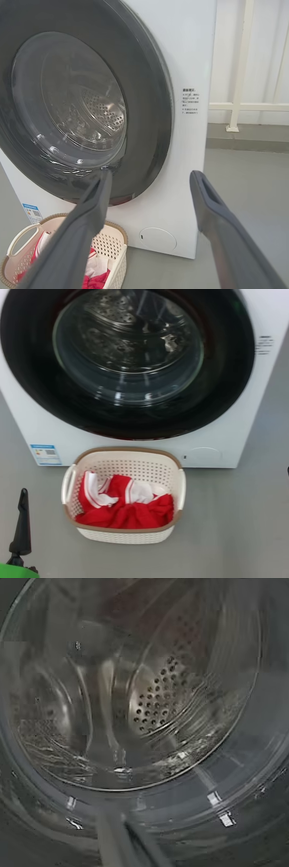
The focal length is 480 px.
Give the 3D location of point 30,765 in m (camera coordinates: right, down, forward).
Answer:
(-0.111, 0.042, 0.464)

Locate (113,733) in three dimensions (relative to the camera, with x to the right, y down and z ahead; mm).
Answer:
(-33, 11, 500)

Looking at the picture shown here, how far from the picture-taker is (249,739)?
524mm

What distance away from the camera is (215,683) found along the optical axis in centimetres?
50.0

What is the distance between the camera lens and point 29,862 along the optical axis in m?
0.44

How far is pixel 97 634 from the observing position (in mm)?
447

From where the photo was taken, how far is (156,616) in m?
0.46

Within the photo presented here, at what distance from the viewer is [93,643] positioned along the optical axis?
45.2cm

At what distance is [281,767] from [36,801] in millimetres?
230

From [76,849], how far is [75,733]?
0.373 ft

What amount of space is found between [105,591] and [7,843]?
0.795 ft

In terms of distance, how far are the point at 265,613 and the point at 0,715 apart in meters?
0.25

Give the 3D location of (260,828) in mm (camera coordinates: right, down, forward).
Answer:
(104, 100, 497)

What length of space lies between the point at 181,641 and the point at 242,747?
130 mm

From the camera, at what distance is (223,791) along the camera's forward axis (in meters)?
0.53

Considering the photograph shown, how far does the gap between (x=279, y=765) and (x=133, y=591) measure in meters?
0.21

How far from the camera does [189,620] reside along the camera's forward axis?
462 millimetres

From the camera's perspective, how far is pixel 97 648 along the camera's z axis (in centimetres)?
45.6
